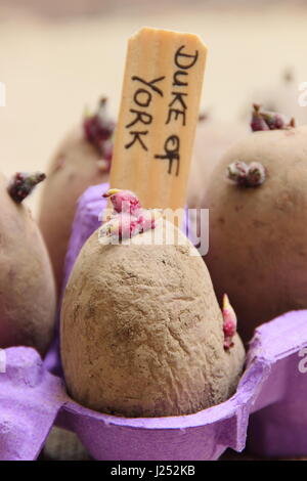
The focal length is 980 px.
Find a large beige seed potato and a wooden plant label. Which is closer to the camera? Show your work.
Large beige seed potato: at (145, 331), depth: about 24.1 cm
Wooden plant label: at (158, 116), depth: about 27.7 cm
Depths: 24.1 < 27.7
Answer: large beige seed potato
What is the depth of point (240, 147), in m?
0.29
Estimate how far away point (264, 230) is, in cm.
27.8
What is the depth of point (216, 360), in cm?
25.3
